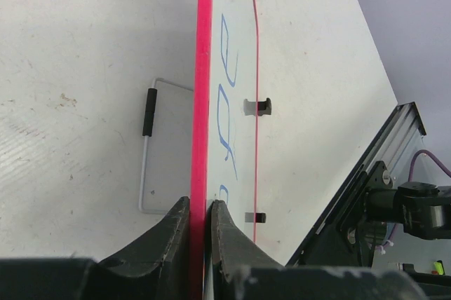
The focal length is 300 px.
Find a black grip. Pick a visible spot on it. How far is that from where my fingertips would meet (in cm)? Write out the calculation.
Where the fingertips would meet: pixel (201, 206), depth ≈ 14.9 cm
Black grip: pixel (152, 92), depth ≈ 34.1 cm
Ahead = object depth - fingertip depth = 34.1 - 14.9 = 19.2 cm
Right of the fingertips ≈ -6.1 cm
Down from the fingertips ≈ -10.6 cm
Distance = √(ahead² + right² + down²) = √(19.2² + (-6.1)² + (-10.6)²) = 22.8 cm
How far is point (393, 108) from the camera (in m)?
0.662
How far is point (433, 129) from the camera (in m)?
0.711
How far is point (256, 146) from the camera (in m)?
0.420
